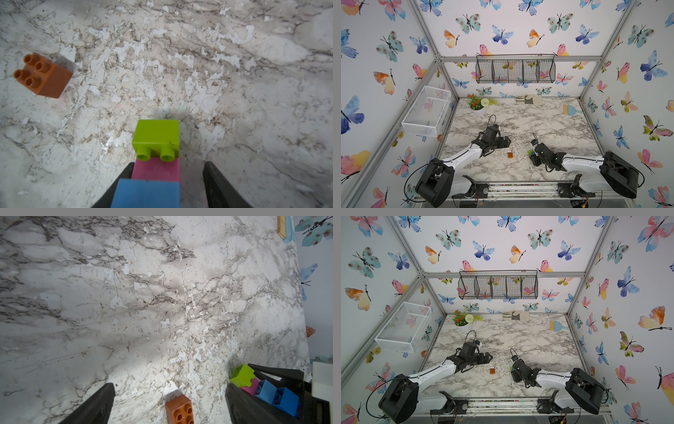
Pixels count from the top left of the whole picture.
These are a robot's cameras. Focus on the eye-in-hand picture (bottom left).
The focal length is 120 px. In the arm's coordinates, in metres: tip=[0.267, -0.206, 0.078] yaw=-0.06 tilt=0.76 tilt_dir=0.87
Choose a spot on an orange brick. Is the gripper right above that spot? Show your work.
Orange brick: at (179, 410)
Going straight down, the gripper lands at: (143, 368)
Gap right in the image ≈ 0.044 m
Gap up in the image ≈ -0.050 m
Image right, in the arm's axes = (cos(yaw), sin(yaw)) = (cos(-0.06), sin(-0.06)) = (0.998, -0.060)
Image up, in the arm's axes = (-sin(yaw), cos(yaw)) = (0.060, 0.998)
Move = gap right × image right + gap up × image up = 0.044 × (0.998, -0.060) + (-0.050) × (0.060, 0.998) = (0.041, -0.053) m
Target = tip + move = (0.267, -0.206) + (0.041, -0.053) = (0.308, -0.259) m
Distance to move = √(0.041² + (-0.053)²) = 0.067 m
Lined up (within 0.02 m)? 0.067 ≥ 0.02, so no
